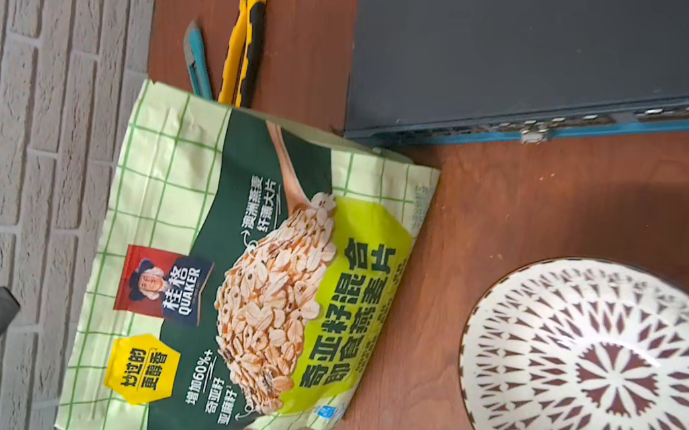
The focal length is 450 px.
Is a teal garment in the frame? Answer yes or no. no
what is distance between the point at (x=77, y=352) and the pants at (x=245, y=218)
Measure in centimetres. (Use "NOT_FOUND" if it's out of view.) NOT_FOUND
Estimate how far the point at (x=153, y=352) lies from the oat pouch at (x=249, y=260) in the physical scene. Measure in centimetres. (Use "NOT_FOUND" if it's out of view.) 7.8 cm
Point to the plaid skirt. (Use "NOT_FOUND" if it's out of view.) NOT_FOUND
